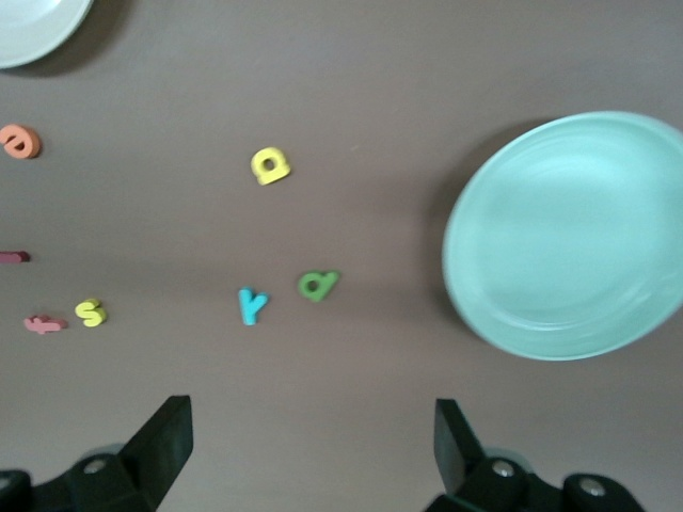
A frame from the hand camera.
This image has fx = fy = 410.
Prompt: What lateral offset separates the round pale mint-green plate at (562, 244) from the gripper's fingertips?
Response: right by 7.5 in

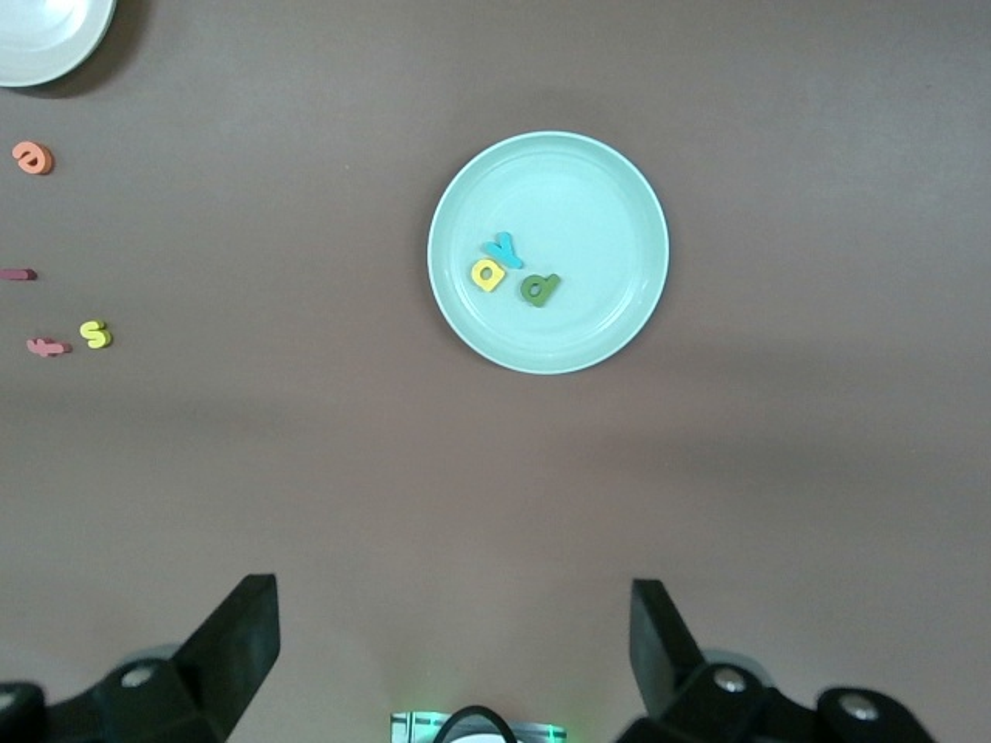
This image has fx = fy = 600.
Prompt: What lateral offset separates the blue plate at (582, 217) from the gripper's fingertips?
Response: right by 3.3 in

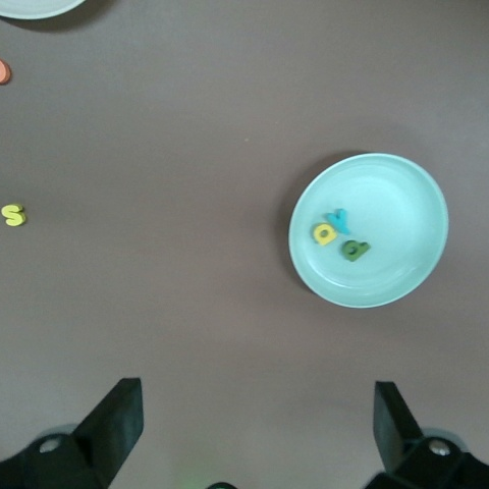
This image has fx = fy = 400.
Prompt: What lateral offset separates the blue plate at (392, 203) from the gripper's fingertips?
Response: right by 5.7 in

